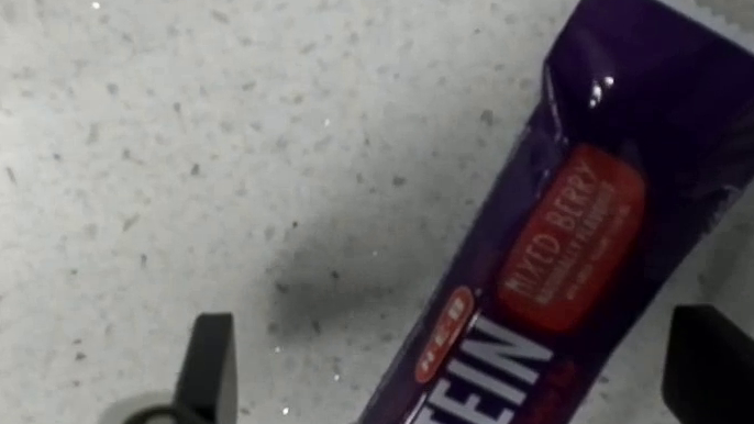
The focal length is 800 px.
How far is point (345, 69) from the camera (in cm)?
16.2
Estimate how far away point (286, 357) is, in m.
0.180
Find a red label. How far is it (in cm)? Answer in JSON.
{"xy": [583, 226], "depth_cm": 15.2}
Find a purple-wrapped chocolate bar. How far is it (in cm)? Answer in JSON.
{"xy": [671, 106], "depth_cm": 14.9}
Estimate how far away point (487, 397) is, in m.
0.162
